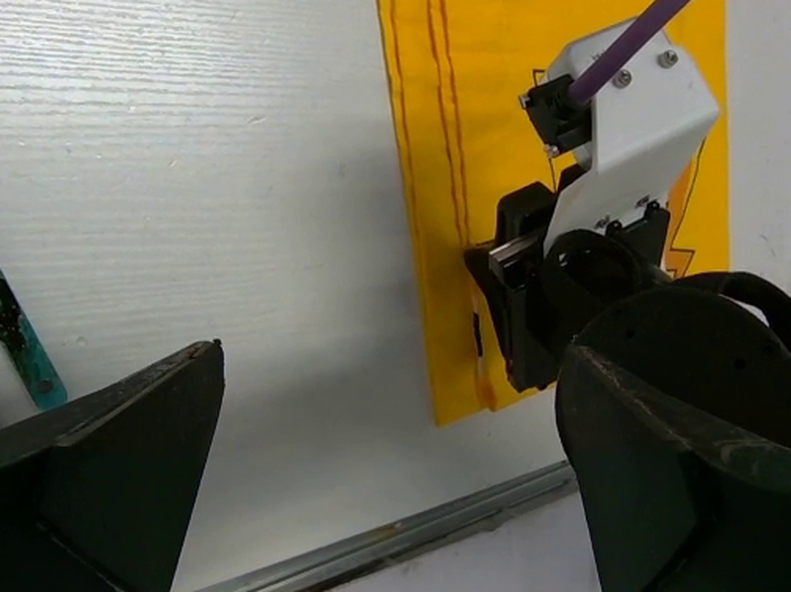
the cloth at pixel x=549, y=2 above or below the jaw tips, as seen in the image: above
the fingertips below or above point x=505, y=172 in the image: below
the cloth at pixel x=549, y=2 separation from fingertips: 30 centimeters
